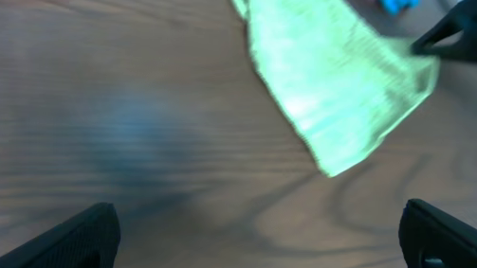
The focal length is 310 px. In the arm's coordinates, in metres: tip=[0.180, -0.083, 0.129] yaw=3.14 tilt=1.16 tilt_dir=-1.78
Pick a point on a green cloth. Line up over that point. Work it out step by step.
Green cloth: at (347, 81)
Spot straight below the gripper: below the picture
Offset right in the picture ≈ 0.199 m
Offset up in the picture ≈ 0.240 m
Picture right, in the arm's axes = (cos(yaw), sin(yaw)) = (cos(3.14), sin(3.14)) = (-1.000, 0.002)
Picture up, in the arm's axes = (-sin(yaw), cos(yaw)) = (-0.002, -1.000)
Move = offset right × picture right + offset up × picture up = 0.199 × (-1.000, 0.002) + 0.240 × (-0.002, -1.000) = (-0.199, -0.240) m
New position = tip + move = (0.180, -0.083) + (-0.199, -0.240) = (-0.019, -0.323) m
Distance to move = √((-0.199)² + (-0.240)²) = 0.312 m
Lined up already (within 0.02 m)? 0.312 ≥ 0.02, so no
